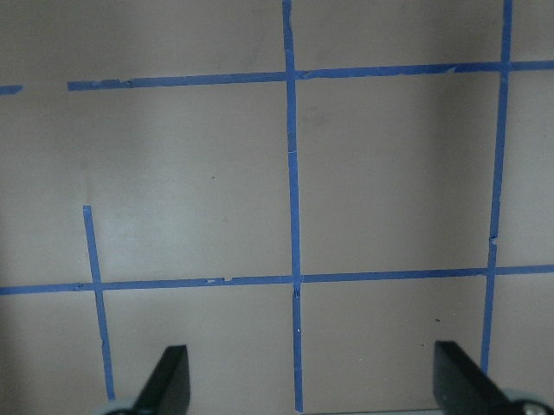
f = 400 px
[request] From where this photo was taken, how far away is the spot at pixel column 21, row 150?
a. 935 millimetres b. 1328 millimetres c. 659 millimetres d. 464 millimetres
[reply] d. 464 millimetres
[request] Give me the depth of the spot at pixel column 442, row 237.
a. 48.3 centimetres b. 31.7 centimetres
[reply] a. 48.3 centimetres
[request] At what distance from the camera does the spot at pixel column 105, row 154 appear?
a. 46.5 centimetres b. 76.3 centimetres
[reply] a. 46.5 centimetres
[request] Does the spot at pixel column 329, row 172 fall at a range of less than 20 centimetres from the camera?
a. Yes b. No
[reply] b. No
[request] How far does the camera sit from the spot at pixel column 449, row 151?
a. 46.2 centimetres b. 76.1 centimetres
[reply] a. 46.2 centimetres
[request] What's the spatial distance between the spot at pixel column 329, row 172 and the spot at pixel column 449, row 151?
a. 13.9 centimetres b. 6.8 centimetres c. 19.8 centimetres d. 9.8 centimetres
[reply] a. 13.9 centimetres
